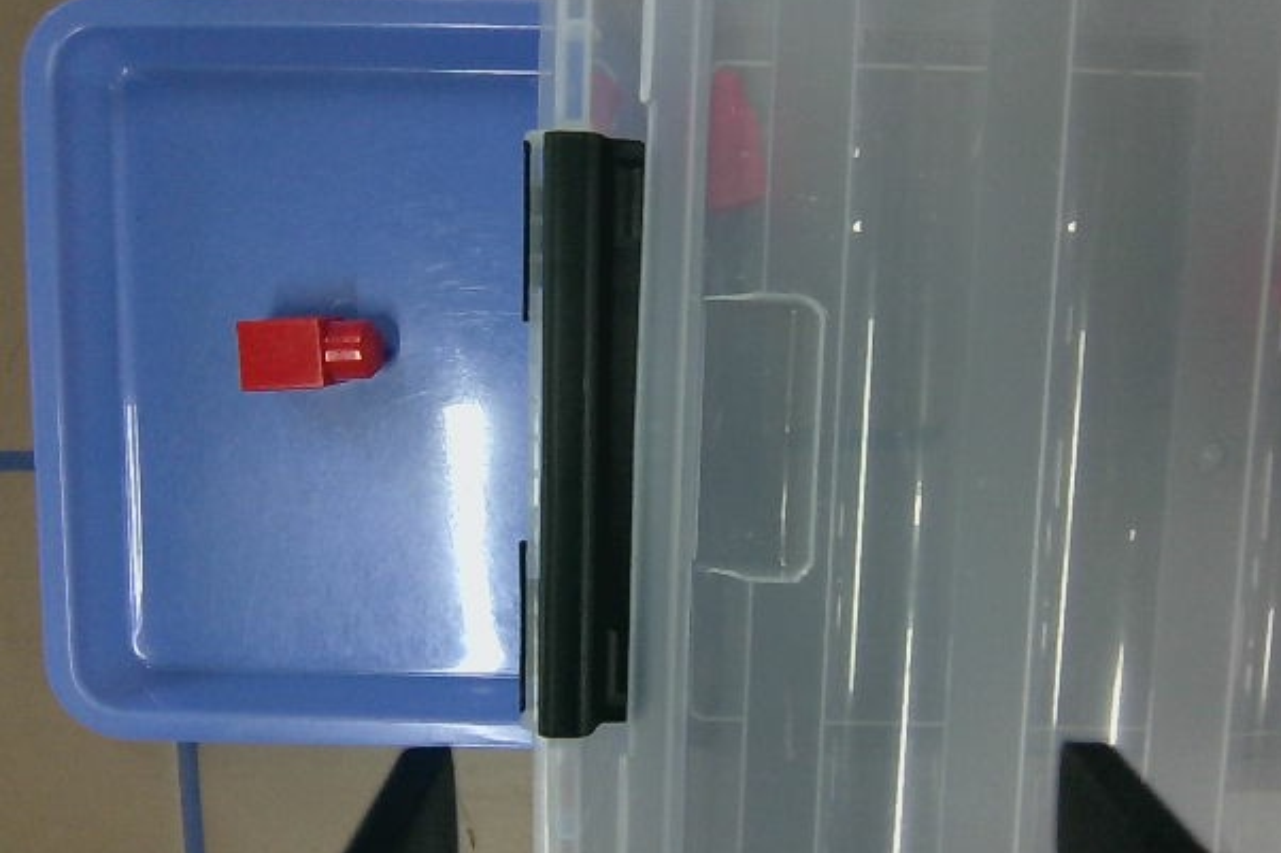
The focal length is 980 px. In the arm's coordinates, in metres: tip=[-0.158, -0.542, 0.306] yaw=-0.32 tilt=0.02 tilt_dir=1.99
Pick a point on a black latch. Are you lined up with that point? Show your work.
Black latch: at (592, 173)
Where the gripper would land: (723, 466)
Offset right in the picture ≈ -0.040 m
Offset up in the picture ≈ 0.112 m
Picture right, in the arm's axes = (cos(yaw), sin(yaw)) = (cos(-0.32), sin(-0.32)) = (0.949, -0.315)
Picture up, in the arm's axes = (-sin(yaw), cos(yaw)) = (0.315, 0.949)
Move = offset right × picture right + offset up × picture up = -0.040 × (0.949, -0.315) + 0.112 × (0.315, 0.949) = (-0.003, 0.119) m
Goal = tip + move = (-0.158, -0.542) + (-0.003, 0.119) = (-0.161, -0.423) m
Length of the move = √((-0.003)² + 0.119²) = 0.119 m
Lined up (within 0.02 m)? 0.119 ≥ 0.02, so no
